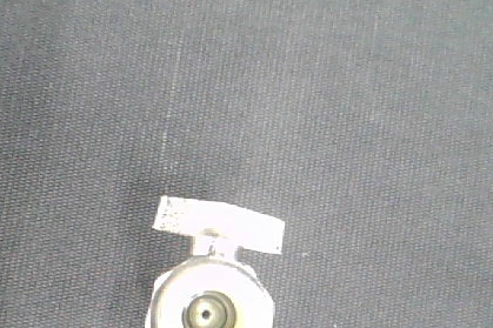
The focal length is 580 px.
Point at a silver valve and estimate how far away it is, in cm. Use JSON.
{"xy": [211, 312], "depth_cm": 19.5}
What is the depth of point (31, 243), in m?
0.270
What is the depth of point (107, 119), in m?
0.274
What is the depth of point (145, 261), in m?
0.272
